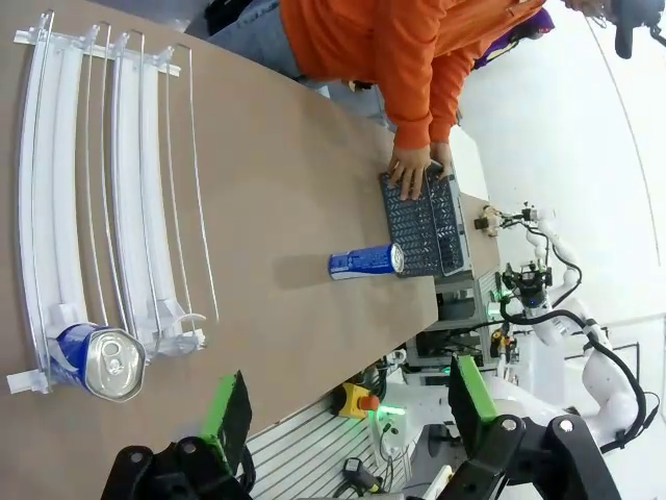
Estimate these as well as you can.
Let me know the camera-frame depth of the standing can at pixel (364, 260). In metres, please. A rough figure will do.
Roughly 0.66 meters
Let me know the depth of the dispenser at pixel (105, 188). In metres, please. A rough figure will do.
Roughly 0.35 meters
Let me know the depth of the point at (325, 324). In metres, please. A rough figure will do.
Roughly 0.67 meters
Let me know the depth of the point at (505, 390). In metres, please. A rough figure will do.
Roughly 0.84 meters
